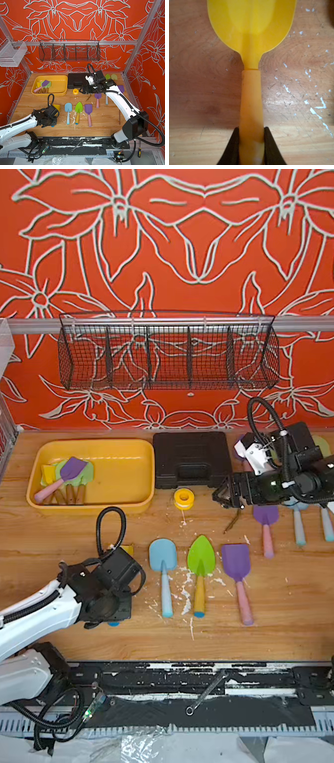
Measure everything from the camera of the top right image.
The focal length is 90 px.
> Tell me how far into the scene the table at (174, 85) sits, measured from the camera.
[A] 1.7 cm
[B] 9.7 cm
[C] 5.4 cm
[D] 3.0 cm
[B] 9.7 cm
> Tell which is farther away: the spot at (294, 109) or the spot at (230, 155).
[A] the spot at (294, 109)
[B] the spot at (230, 155)
[A] the spot at (294, 109)
> What's the distance from my viewpoint to the spot at (297, 52)?
[A] 4.7 cm
[B] 9.9 cm
[B] 9.9 cm
> Tell me how far into the scene the spot at (302, 20) sits, measured from the camera.
[A] 3.9 cm
[B] 9.3 cm
[C] 6.0 cm
[B] 9.3 cm
